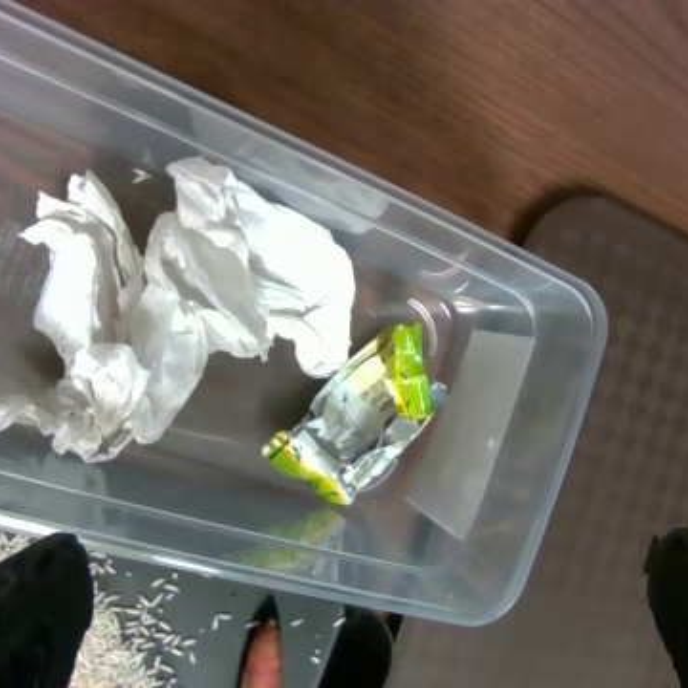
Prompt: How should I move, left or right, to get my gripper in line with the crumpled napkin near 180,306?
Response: left

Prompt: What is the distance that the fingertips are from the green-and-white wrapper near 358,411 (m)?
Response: about 0.200m

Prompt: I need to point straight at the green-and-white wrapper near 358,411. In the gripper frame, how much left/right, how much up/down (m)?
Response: left by 0.003m and down by 0.086m

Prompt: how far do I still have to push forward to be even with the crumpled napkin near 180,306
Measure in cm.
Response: about 13.4cm

